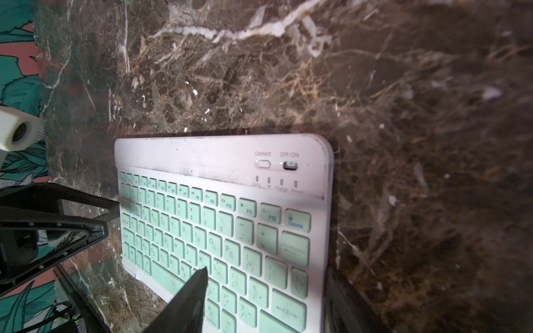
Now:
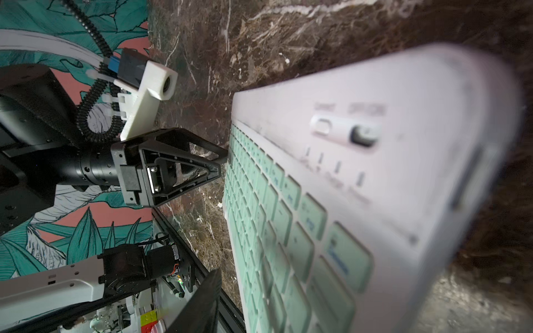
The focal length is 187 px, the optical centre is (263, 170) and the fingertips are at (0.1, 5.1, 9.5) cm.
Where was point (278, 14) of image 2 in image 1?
[180, 34]
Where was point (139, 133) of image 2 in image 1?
out of view
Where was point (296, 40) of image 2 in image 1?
[202, 68]
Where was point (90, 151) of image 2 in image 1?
out of view
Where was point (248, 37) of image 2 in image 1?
[149, 58]
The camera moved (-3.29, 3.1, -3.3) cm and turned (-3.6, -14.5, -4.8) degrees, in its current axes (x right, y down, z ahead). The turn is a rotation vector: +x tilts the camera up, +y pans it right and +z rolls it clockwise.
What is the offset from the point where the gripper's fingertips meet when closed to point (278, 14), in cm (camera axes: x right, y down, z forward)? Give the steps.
Match in image 1: (180, 34)
Lens distortion: small
Without the rotation = (180, 34) rotated by (3.6, 14.5, 4.8) degrees = (241, 21)
Disparity in x = 241 − 278 = -37 px
Pixels from centre = 241 − 263 = -22 px
Depth = (focal length × move right − pixels from centre × move ahead) ÷ disparity = (187 × (-3.29) − (-22) × (-3.3)) ÷ (-37) = (-615.23 − 72.6) ÷ (-37) = -687.83 ÷ (-37) = 18.6 cm
Right of the camera ≈ 1.4 cm
Down from the camera ≈ -14.6 cm
From the fingertips = (right, down, depth) − fingertips = (1.4, -14.6, 18.6) − (0.1, 5.1, 9.5) = (1.3, -19.7, 9.1) cm
Between the fingers? no
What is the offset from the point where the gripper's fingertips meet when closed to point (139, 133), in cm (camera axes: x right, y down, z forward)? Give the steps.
Match in image 1: out of view, so can't triangulate
Estimated depth ≈ 20.7 cm
Right of the camera ≈ -13.8 cm
Down from the camera ≈ -3.8 cm
From the fingertips = (right, down, depth) − fingertips = (-13.8, -3.8, 20.7) − (0.1, 5.1, 9.5) = (-13.9, -8.9, 11.2) cm
Between the fingers? no
